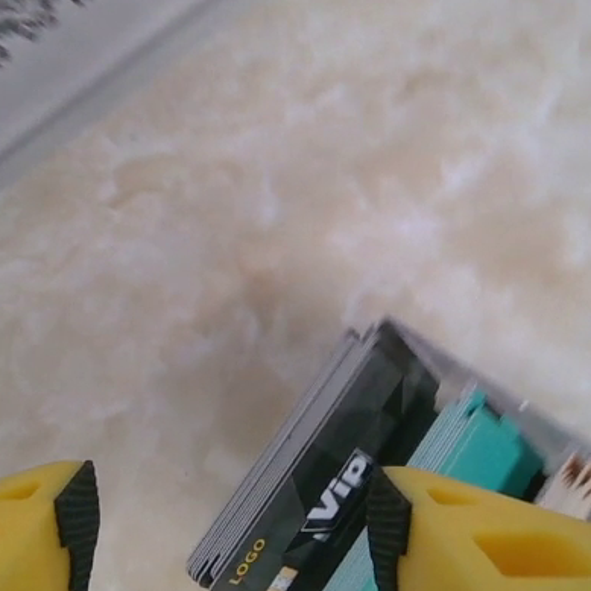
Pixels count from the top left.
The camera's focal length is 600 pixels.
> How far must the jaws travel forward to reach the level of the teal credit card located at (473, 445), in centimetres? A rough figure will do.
7
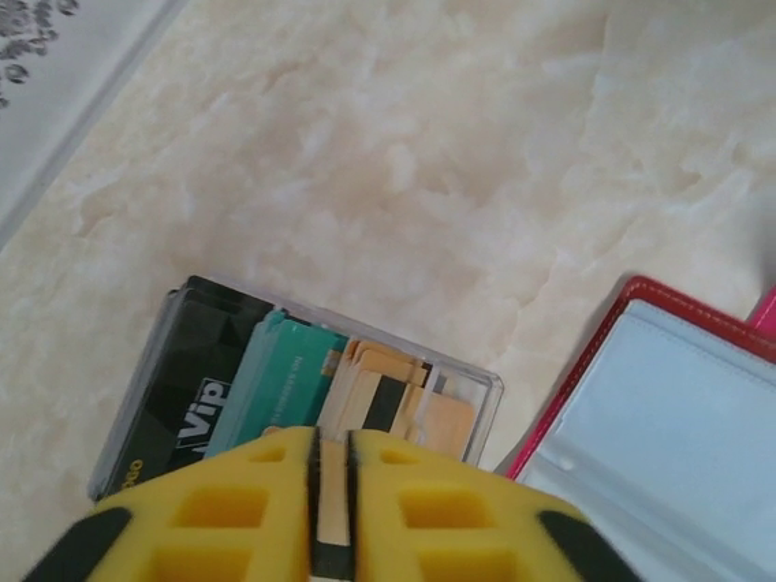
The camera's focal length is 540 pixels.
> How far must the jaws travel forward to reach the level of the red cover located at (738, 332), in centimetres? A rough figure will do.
9
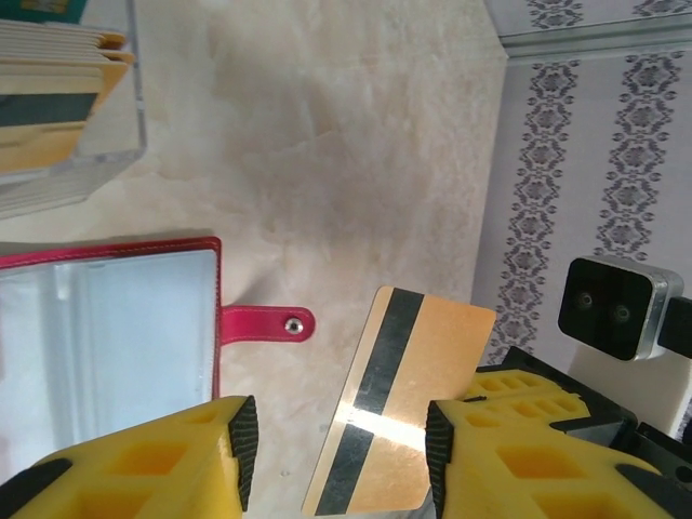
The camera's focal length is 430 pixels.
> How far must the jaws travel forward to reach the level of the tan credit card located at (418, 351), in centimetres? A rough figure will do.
5
